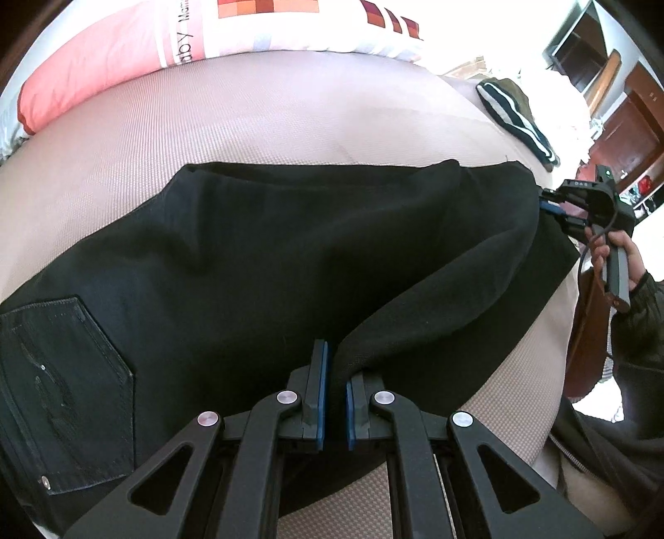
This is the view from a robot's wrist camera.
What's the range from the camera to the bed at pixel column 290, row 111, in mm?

238 millimetres.

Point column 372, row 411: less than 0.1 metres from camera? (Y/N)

Y.

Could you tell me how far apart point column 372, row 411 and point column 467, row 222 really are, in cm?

19.5 centimetres.

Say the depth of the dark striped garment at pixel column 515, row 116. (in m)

0.516 metres.

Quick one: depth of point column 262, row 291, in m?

0.139 metres.

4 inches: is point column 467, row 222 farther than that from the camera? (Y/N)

Y.

